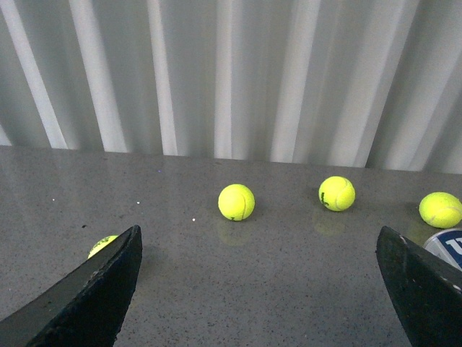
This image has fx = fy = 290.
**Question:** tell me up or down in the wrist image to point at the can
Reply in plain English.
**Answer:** Go down.

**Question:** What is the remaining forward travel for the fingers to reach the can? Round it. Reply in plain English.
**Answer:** The can: 17 centimeters.

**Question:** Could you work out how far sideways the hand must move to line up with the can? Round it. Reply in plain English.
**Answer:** 23 centimeters right to line up with the can.

